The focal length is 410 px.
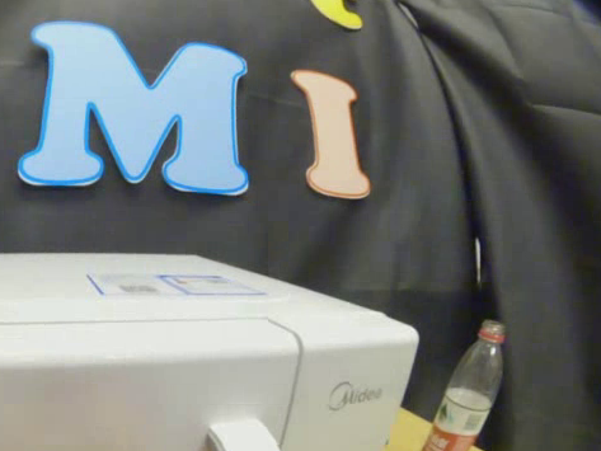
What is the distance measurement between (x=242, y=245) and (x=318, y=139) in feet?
1.008

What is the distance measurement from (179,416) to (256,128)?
0.644m

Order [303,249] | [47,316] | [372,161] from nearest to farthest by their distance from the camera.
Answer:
1. [47,316]
2. [303,249]
3. [372,161]

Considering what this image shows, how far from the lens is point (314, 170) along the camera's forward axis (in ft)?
2.575

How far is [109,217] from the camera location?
517mm

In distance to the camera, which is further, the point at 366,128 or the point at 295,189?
the point at 366,128

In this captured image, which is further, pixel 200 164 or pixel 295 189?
pixel 295 189

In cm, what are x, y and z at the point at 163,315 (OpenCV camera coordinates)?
(-5.1, 3.9, 14.3)

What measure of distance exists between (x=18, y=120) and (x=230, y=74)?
37.0 cm

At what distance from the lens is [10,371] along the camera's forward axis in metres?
0.083

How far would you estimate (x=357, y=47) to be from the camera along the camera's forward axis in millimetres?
953

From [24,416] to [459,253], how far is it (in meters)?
1.096

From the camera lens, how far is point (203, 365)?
0.395 feet

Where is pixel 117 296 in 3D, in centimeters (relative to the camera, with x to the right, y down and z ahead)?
(-8.1, 3.5, 16.4)

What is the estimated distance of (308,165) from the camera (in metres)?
0.777

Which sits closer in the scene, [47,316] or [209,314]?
[47,316]

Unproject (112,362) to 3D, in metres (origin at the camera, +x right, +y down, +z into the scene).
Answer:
(-0.054, 0.045, 0.102)

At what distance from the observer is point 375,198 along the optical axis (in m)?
0.887

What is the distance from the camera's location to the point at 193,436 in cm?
11.8

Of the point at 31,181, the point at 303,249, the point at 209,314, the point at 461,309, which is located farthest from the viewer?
the point at 461,309

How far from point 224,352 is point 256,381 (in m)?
0.019

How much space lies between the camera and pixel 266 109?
72.4cm
